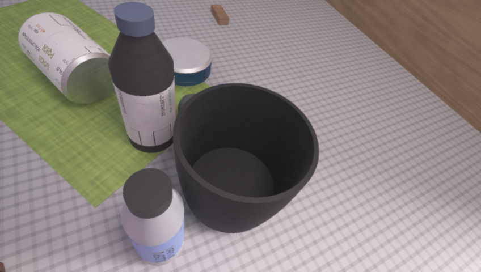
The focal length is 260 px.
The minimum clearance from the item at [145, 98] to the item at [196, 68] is 6 centimeters.
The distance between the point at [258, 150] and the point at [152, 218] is 18 centimeters.
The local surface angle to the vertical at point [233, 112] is 3°.
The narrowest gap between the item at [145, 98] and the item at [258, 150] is 3 centimeters.
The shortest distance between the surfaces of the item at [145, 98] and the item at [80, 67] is 6 centimeters.
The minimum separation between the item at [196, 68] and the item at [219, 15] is 12 centimeters.
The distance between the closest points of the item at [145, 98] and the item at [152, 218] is 8 centimeters.
